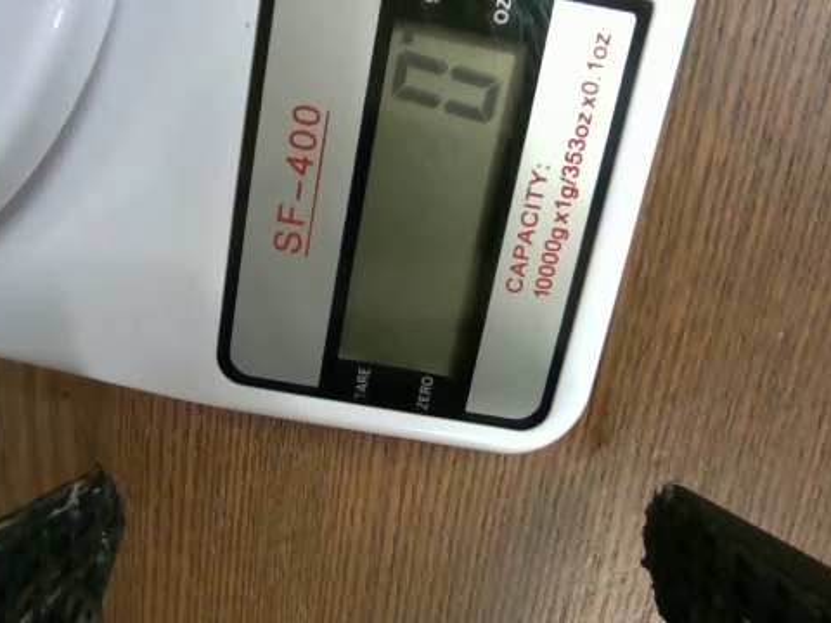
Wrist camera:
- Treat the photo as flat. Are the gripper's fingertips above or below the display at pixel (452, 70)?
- below
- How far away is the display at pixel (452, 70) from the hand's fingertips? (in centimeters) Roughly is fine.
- ~7 cm
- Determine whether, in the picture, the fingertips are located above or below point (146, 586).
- above
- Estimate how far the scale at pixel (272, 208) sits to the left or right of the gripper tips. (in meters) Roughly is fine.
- 0.02 m to the left
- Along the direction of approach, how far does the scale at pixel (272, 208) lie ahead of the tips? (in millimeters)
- ~14 mm
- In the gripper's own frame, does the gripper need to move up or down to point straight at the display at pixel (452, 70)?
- up
